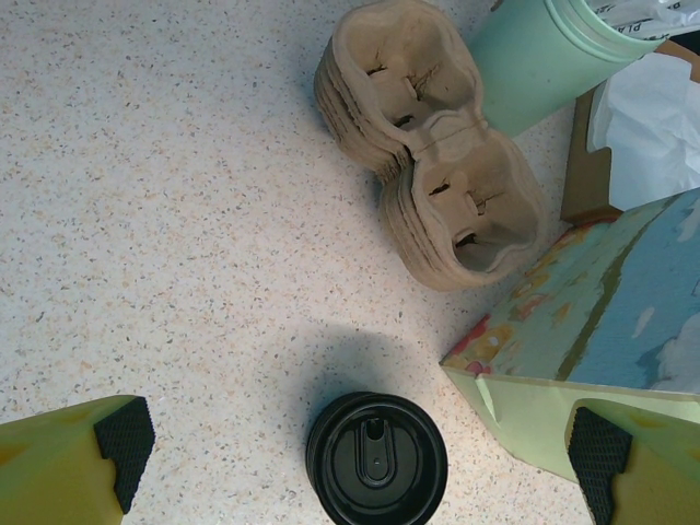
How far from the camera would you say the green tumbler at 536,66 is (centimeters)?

It's roughly 32.4cm from the lens.

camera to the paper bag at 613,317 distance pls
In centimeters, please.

Maybe 24.7cm.

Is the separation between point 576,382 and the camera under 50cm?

yes

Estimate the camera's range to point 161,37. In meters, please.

Approximately 0.345m.

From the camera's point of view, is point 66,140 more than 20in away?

no

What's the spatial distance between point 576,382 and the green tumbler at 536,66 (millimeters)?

The distance is about 236mm.

